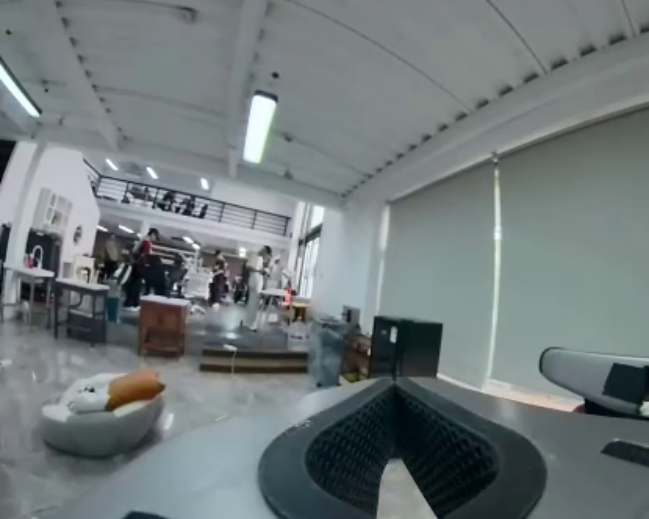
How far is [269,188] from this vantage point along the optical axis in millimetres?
3682

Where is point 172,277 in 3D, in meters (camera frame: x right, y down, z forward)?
(-3.126, 0.356, 4.730)

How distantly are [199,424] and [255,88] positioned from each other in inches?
110.84

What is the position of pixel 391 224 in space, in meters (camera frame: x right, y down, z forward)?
(0.898, -0.485, 3.102)

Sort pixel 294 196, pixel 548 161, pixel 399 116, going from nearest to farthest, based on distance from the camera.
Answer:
pixel 548 161 → pixel 399 116 → pixel 294 196

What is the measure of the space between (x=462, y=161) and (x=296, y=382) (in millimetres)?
3097

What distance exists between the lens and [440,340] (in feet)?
4.964

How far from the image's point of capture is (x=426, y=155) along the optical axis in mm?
2162

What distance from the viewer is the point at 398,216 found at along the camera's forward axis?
2994mm

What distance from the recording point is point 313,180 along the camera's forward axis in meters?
3.716

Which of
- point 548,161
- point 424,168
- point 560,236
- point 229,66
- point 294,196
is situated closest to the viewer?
point 560,236

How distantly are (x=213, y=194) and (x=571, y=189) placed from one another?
6.329m

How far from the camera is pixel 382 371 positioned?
1544mm

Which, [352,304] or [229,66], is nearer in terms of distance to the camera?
[229,66]

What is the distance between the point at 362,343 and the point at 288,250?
3297 millimetres

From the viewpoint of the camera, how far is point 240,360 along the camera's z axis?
120.06 inches

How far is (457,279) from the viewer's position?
6.190 feet

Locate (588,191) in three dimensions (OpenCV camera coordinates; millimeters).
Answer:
(1624, -456, 876)

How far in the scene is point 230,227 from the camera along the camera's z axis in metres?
5.561

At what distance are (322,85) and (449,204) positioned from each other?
1.626 meters

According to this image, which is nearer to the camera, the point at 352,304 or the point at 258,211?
the point at 352,304

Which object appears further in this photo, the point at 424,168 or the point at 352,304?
the point at 352,304

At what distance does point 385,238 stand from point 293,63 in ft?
7.579
